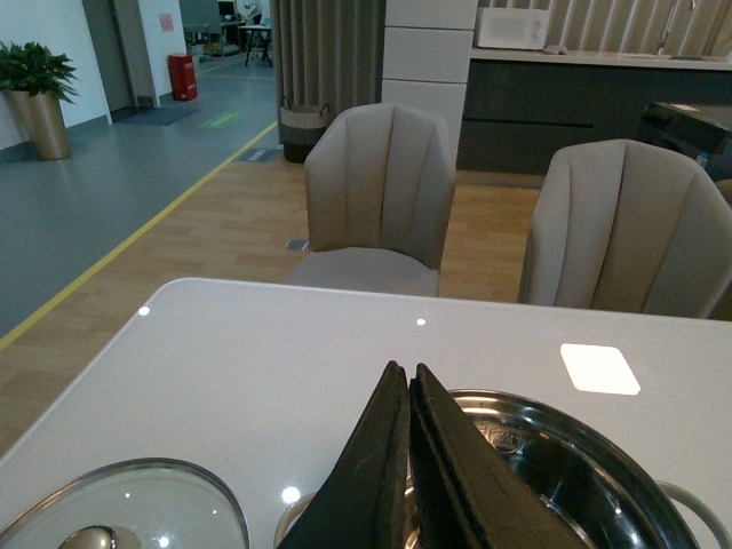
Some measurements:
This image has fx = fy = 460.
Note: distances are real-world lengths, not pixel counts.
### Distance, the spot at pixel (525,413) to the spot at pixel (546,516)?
34.5 centimeters

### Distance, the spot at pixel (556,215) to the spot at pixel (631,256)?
24.2 centimeters

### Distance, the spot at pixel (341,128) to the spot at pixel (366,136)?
8.3 centimeters

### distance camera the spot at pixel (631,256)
114.3 centimeters

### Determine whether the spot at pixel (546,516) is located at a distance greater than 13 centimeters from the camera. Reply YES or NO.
NO

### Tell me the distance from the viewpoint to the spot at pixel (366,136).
144.5 centimeters

